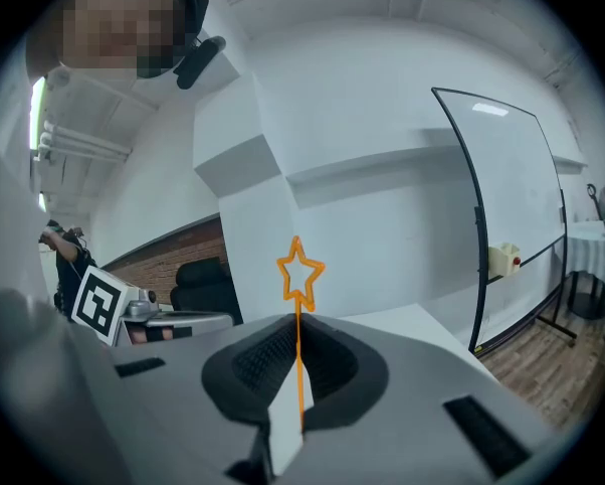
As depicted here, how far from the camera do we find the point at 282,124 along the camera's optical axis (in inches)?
26.46

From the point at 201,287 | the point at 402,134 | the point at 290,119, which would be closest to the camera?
the point at 402,134

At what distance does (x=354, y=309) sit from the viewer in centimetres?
79.6

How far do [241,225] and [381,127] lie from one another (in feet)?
2.75

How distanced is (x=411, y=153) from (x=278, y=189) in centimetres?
68.3

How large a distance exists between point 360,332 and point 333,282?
771 mm

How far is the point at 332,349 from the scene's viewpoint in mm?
68

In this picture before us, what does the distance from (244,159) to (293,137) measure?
0.27 metres

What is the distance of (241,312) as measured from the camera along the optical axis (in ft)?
2.50

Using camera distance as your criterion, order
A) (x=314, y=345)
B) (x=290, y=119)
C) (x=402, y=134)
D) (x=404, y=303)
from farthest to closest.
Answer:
(x=404, y=303), (x=290, y=119), (x=402, y=134), (x=314, y=345)

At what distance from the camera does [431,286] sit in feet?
2.27

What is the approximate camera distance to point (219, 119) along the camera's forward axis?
56.6 centimetres

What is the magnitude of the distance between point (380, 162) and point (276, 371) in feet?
2.92

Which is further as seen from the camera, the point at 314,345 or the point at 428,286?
the point at 428,286

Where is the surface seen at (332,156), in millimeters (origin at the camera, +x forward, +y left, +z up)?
(634, -137, 392)

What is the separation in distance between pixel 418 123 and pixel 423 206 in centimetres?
42.9

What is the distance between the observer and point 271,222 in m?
0.69

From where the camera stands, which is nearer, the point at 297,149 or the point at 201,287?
the point at 297,149

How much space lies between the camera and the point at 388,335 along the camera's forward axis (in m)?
0.07

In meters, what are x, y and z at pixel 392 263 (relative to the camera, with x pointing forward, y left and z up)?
(0.737, -0.477, -0.109)

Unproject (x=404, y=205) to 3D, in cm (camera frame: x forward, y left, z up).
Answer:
(70.5, -53.6, 19.2)

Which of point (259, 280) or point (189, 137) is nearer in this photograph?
point (259, 280)

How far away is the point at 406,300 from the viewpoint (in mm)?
728
